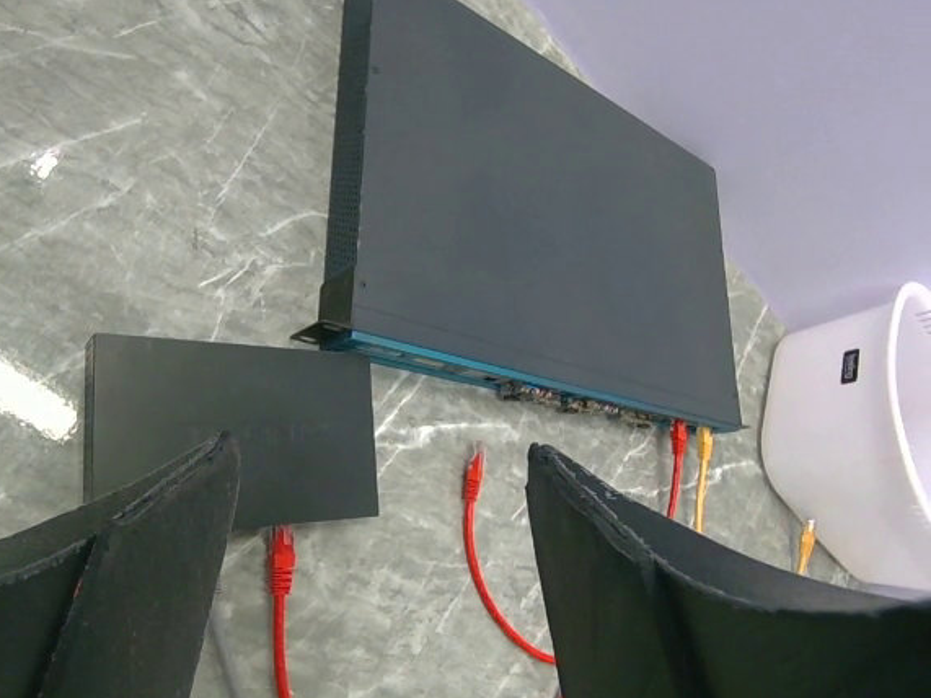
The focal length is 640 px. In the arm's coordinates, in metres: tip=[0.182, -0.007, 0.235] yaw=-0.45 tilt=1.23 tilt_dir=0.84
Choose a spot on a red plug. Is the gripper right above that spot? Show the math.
Red plug: at (281, 550)
Going straight down, the gripper lands at: (127, 500)
Gap right in the picture ≈ 0.079 m
Gap up in the picture ≈ -0.024 m
Picture right, in the arm's axes = (cos(yaw), sin(yaw)) = (cos(-0.45), sin(-0.45)) = (0.900, -0.435)
Picture up, in the arm's axes = (-sin(yaw), cos(yaw)) = (0.435, 0.900)
Move = gap right × picture right + gap up × picture up = 0.079 × (0.900, -0.435) + (-0.024) × (0.435, 0.900) = (0.061, -0.056) m
Goal = tip + move = (0.182, -0.007) + (0.061, -0.056) = (0.243, -0.063) m
Distance to move = √(0.061² + (-0.056)²) = 0.083 m
Lined up (within 0.02 m)? 0.083 ≥ 0.02, so no
